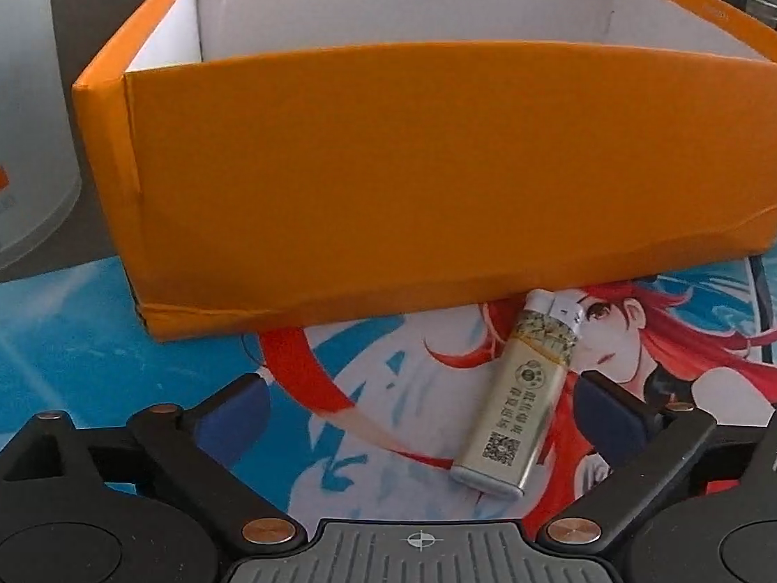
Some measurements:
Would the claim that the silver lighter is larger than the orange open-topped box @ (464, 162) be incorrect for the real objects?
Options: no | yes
yes
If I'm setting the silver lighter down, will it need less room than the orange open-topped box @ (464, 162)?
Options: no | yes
yes
